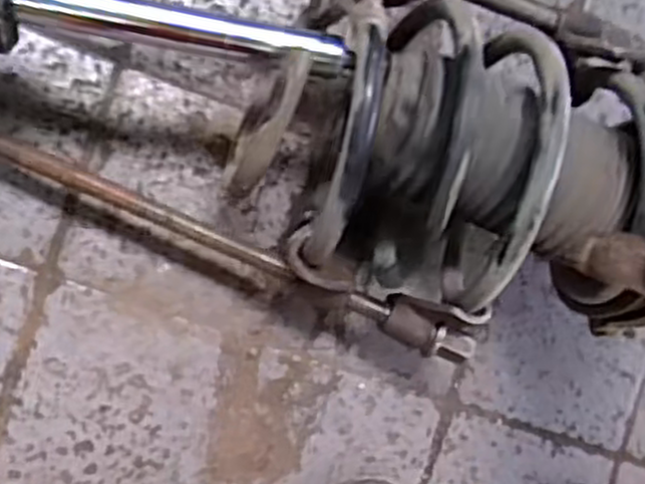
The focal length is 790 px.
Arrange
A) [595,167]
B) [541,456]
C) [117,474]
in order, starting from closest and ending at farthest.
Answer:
[595,167]
[117,474]
[541,456]

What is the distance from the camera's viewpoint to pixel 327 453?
0.57 meters

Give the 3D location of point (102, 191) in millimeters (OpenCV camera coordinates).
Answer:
(-138, -31, 496)

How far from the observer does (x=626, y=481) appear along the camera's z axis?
2.075 ft

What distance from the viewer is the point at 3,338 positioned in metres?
0.53

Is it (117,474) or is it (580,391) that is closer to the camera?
(117,474)

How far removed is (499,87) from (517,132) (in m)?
0.03

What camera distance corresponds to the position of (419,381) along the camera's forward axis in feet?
1.95

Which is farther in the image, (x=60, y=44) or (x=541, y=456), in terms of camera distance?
(x=541, y=456)

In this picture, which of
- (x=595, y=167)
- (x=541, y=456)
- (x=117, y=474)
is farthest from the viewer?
(x=541, y=456)

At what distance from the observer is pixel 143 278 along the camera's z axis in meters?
0.55

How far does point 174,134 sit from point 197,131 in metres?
0.02

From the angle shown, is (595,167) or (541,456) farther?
(541,456)

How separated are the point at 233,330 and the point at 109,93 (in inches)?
7.34

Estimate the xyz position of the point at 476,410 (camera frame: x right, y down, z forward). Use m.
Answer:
(0.119, 0.130, 0.602)

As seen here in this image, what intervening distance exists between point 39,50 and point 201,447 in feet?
0.97

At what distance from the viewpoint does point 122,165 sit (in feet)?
1.80

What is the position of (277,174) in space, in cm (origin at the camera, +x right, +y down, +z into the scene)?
(-3.3, -4.8, 57.5)

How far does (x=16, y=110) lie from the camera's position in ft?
1.77

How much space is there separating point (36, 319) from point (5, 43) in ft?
0.66

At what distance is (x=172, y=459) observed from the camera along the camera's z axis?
1.806 ft

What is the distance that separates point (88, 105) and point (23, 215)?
8.7 cm

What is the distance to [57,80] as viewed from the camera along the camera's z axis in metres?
0.55
